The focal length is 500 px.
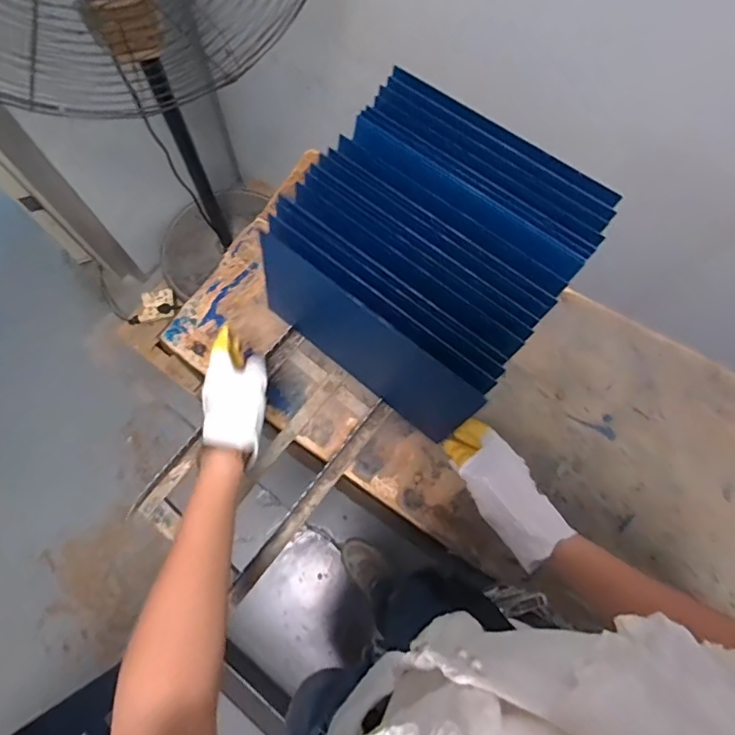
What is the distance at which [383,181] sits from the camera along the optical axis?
0.528 m

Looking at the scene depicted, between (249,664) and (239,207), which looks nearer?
(249,664)

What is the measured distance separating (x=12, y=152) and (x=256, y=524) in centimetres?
105.6

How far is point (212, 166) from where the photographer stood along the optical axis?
1.517 metres

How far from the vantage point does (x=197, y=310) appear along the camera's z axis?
72.0cm

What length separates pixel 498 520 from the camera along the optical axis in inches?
19.26

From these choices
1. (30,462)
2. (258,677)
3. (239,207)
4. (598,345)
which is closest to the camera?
(598,345)

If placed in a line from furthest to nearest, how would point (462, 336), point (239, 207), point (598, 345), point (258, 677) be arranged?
point (239, 207)
point (258, 677)
point (598, 345)
point (462, 336)

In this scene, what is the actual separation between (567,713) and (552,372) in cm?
53.0

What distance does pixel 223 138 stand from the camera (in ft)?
4.683

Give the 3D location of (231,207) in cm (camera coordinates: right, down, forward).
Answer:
(-41.1, -48.4, 143.7)

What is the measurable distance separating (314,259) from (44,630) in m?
1.362

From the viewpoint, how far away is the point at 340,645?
1.277 metres

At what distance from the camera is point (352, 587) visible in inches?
52.44

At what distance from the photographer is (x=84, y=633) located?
4.076 ft

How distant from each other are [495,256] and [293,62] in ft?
2.425

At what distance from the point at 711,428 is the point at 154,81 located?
1.026 meters

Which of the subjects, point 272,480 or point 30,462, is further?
point 30,462

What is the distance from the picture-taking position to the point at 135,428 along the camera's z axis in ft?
4.862

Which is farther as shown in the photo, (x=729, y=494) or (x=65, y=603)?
(x=65, y=603)

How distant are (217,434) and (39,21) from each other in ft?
2.121

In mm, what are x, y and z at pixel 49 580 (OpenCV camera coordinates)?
(-939, 623, 1444)

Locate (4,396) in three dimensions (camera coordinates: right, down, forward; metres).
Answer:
(-1.302, 0.101, 1.686)
